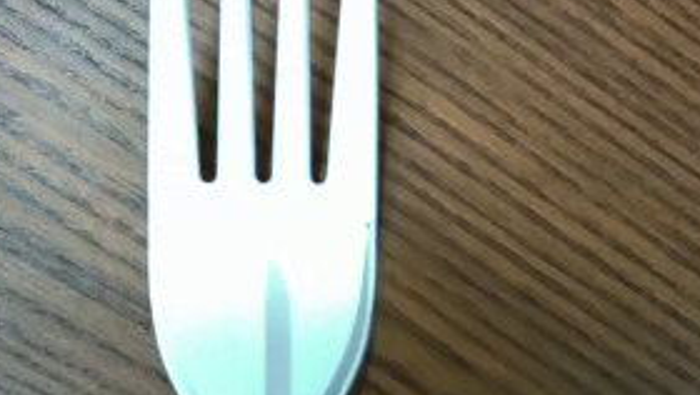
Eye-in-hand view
**Question:** Depth estimate for point x=453, y=228, please.
[A] 10.1 cm
[B] 31.1 cm
[C] 17.7 cm
**Answer:** A

**Question:** What depth does the camera see point x=468, y=211 at?
[A] 18.9 cm
[B] 35.2 cm
[C] 10.1 cm
**Answer:** C

**Question:** Please give distance of point x=453, y=228 from point x=368, y=246. [centimeters]
**Answer:** 1.1 cm

